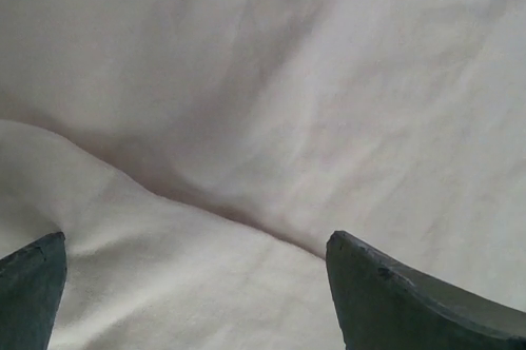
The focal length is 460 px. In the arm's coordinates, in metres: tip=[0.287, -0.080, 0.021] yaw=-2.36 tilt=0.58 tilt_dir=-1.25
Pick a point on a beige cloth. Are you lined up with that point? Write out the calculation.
Beige cloth: at (375, 85)
Spot straight below the gripper: (180, 225)
Offset right in the image ≈ 0.075 m
Offset up in the image ≈ 0.046 m
Image right, in the arm's axes = (cos(yaw), sin(yaw)) = (cos(-2.36), sin(-2.36)) = (-0.710, -0.704)
Image up, in the arm's axes = (-sin(yaw), cos(yaw)) = (0.704, -0.710)
Move = offset right × image right + offset up × image up = 0.075 × (-0.710, -0.704) + 0.046 × (0.704, -0.710) = (-0.021, -0.085) m
Goal = tip + move = (0.287, -0.080) + (-0.021, -0.085) = (0.266, -0.165) m
Distance to move = √((-0.021)² + (-0.085)²) = 0.088 m
Lined up (within 0.02 m)? 0.088 ≥ 0.02, so no
